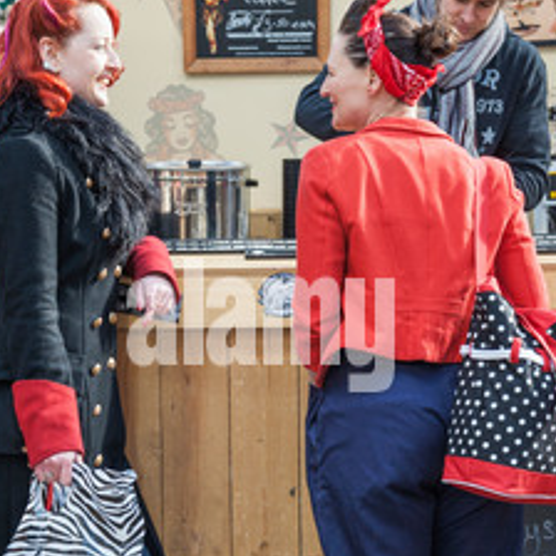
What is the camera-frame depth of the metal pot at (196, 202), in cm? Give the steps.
Edges: (153, 181), (257, 182)
Actual size across the view ≈ 31.9 cm
Apparent size = √((257 − 153)² + (182 − 181)²) = 104 px
Focal length ≈ 1270 px
Depth = focal length × actual size ÷ apparent size = 1270 × 31.9 ÷ 104 = 389.5 cm
